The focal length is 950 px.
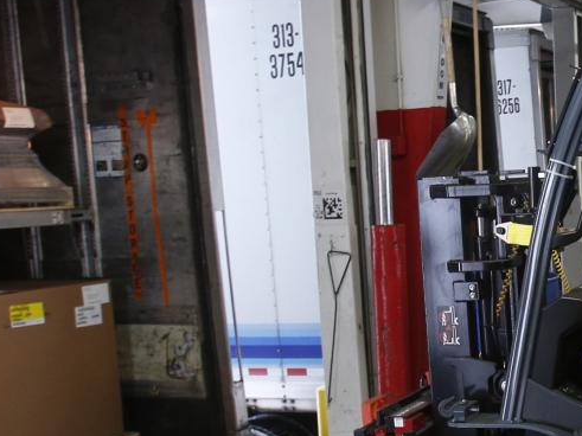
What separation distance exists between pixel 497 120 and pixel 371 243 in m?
4.48

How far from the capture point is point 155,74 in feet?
19.7

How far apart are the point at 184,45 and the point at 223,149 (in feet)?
3.39

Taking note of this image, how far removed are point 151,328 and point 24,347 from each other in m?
0.89

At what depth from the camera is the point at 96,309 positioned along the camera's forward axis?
19.9ft

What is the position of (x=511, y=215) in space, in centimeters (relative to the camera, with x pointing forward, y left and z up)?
(401, -95, 1)

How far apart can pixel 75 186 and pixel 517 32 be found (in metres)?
5.02

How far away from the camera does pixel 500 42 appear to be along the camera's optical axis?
952 cm

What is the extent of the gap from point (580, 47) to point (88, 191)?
496 centimetres

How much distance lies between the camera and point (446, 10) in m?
5.59

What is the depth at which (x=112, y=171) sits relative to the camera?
629cm

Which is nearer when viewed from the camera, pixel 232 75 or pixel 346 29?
pixel 346 29

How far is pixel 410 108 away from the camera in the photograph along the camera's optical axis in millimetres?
5747

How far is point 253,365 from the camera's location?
22.2 feet

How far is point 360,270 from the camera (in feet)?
18.4

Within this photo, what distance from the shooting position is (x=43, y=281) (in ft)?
20.1

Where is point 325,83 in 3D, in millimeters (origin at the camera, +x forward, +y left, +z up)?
(5467, -203, 768)

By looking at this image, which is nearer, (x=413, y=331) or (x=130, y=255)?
(x=413, y=331)

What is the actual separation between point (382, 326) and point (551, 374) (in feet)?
4.34

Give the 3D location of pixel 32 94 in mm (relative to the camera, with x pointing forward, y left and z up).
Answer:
(6440, 1622, 796)

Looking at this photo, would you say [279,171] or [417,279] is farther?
[279,171]
